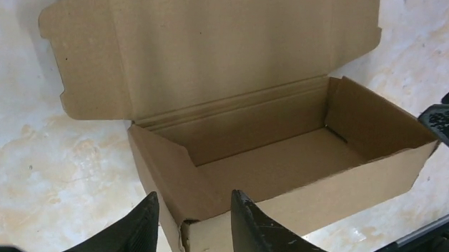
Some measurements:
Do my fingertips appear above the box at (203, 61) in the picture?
No.
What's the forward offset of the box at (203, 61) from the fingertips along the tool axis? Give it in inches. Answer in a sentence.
Projected onto the approach axis, the distance from the fingertips to the box at (203, 61) comes to 4.4 in.
